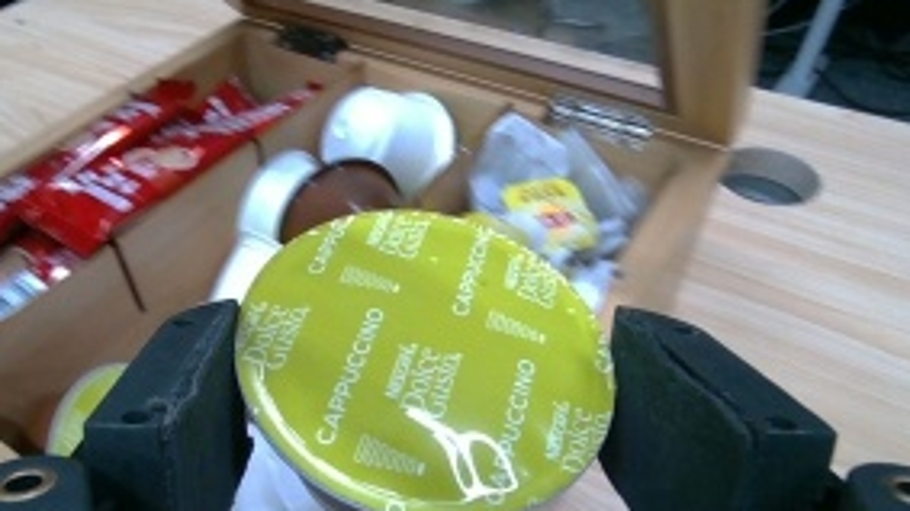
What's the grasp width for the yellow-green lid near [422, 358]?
~45mm
